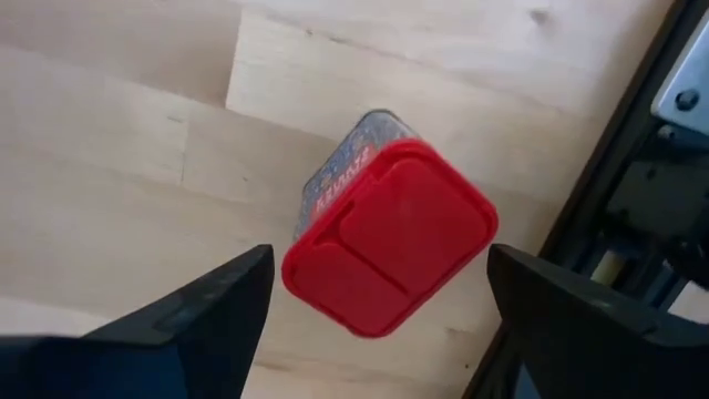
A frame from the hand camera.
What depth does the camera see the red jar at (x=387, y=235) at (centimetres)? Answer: Its depth is about 11.1 centimetres.
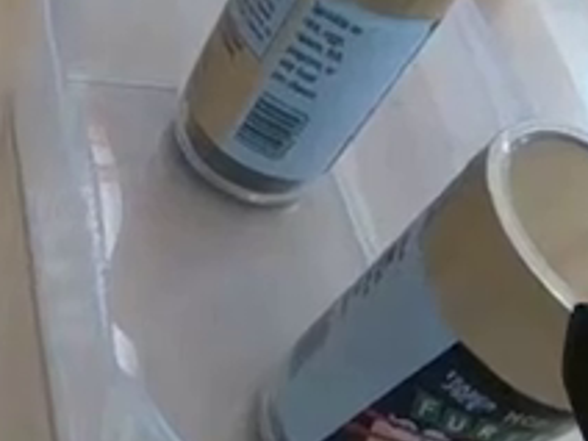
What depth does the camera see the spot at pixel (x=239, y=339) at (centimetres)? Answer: Its depth is about 28.2 centimetres.
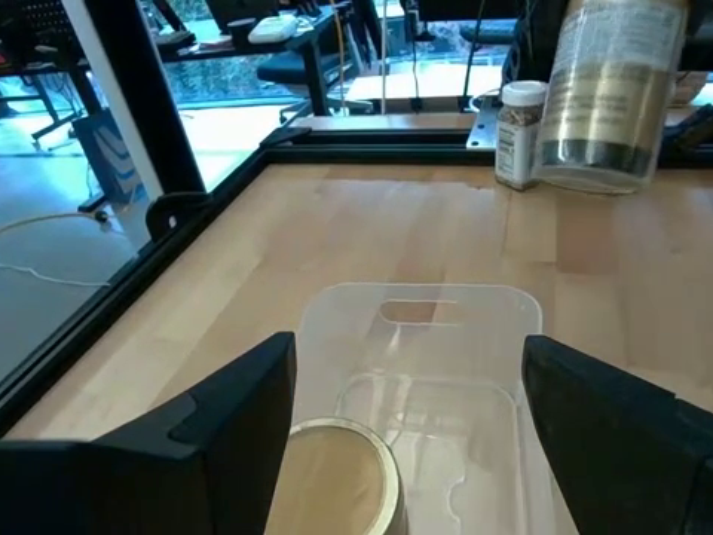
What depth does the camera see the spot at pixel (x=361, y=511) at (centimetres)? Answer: Its depth is about 16.1 centimetres.
